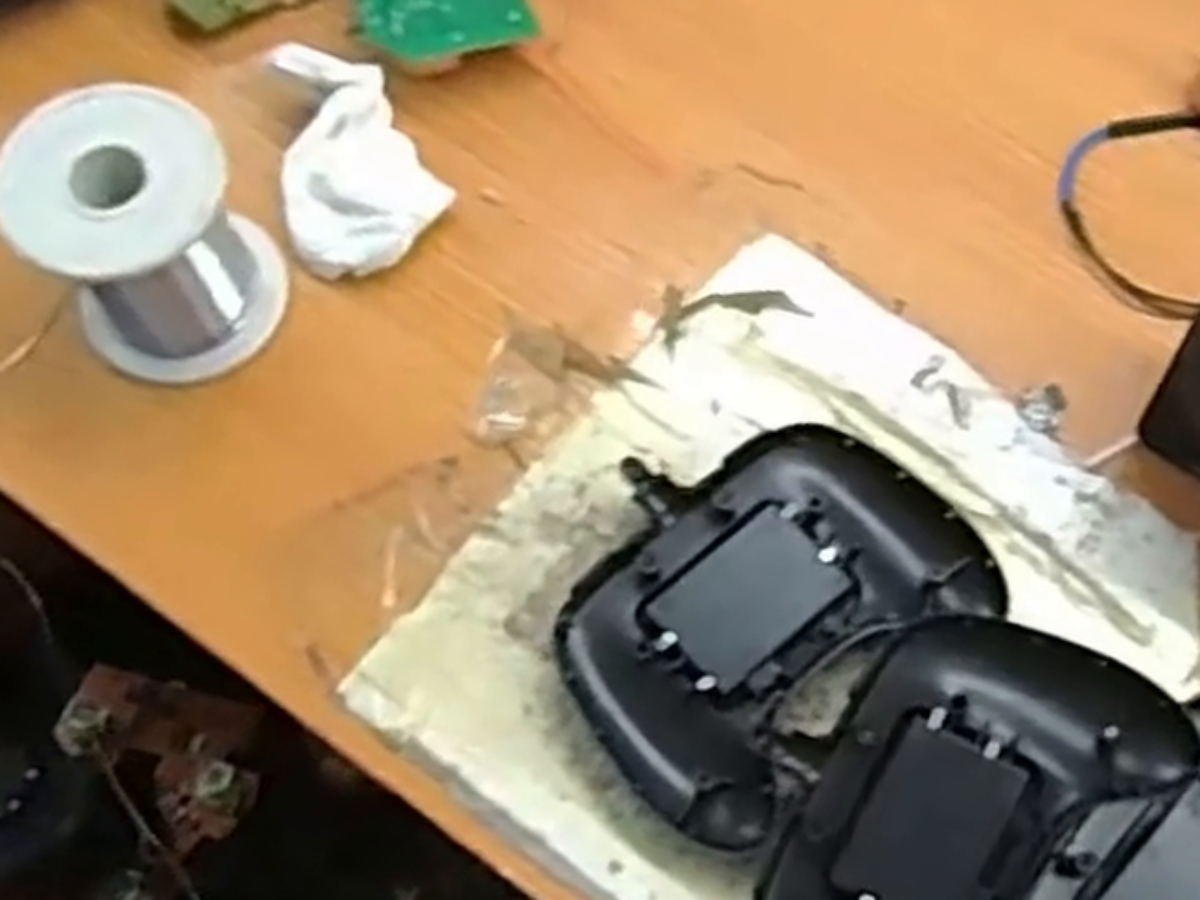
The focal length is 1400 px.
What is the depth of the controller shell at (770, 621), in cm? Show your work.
Opposite edges: (619, 775), (921, 481)
True span ≈ 12.3 cm
Span in pixels = √((921 - 619)² + (775 - 481)²) = 421 px
Depth = focal length · true span / span in pixels = 1400 · 12.3 / 421 = 40.9 cm
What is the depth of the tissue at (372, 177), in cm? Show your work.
Opposite edges: (362, 62), (362, 281)
True span ≈ 7.1 cm
Span in pixels = 281 - 62 = 219 px
Depth = focal length · true span / span in pixels = 1400 · 7.1 / 219 = 45.4 cm
